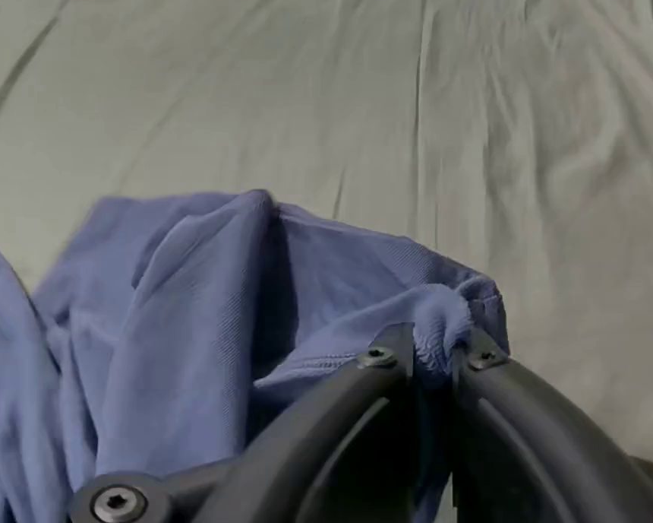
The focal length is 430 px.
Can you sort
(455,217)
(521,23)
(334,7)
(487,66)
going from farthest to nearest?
(334,7)
(521,23)
(487,66)
(455,217)

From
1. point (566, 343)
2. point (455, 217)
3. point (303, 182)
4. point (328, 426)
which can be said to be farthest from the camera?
point (303, 182)

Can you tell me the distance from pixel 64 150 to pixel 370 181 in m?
0.323

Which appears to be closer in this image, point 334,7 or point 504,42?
point 504,42

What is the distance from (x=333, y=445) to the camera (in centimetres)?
7.4

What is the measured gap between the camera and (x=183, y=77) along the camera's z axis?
1.514 feet

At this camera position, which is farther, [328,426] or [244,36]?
[244,36]

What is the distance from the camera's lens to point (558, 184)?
31.2cm

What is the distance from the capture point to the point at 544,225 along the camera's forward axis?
29.2cm

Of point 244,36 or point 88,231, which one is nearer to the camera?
point 88,231

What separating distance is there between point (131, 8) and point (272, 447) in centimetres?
79.7

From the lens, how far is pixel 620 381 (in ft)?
0.718

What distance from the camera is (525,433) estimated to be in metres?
0.068

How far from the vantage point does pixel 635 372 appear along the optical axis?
219 millimetres

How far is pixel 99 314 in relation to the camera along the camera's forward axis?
261mm

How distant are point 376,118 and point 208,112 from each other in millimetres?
172

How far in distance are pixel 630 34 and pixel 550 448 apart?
0.657m

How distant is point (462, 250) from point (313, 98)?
0.737 ft

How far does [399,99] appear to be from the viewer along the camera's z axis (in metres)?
0.399

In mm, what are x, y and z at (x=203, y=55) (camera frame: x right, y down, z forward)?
(-165, -242, 490)

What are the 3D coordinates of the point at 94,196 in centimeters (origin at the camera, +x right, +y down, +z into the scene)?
(-21.0, -4.4, 35.8)

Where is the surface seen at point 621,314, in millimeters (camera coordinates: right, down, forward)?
(190, 46, 242)

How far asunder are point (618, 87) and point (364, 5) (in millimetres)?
378
